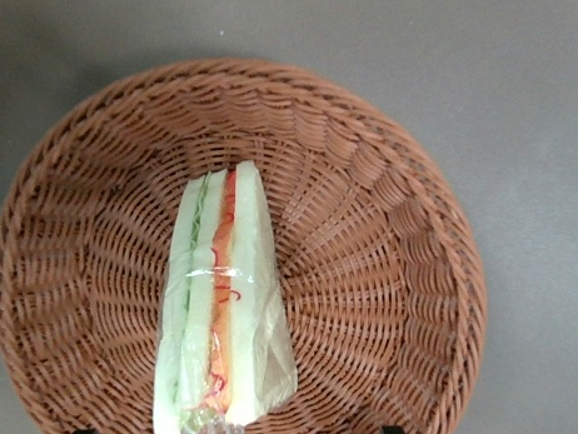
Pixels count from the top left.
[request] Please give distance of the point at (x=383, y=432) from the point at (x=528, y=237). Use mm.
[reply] They're about 217 mm apart.
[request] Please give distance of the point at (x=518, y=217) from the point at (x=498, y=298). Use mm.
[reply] They're about 55 mm apart.
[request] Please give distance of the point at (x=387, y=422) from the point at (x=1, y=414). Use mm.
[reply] They're about 293 mm apart.
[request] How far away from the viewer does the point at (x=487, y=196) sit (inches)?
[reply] It's 12.0 in away.
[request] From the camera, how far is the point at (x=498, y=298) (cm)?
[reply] 31.2 cm from the camera.
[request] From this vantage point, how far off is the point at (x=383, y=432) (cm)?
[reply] It's roughly 13.5 cm from the lens.
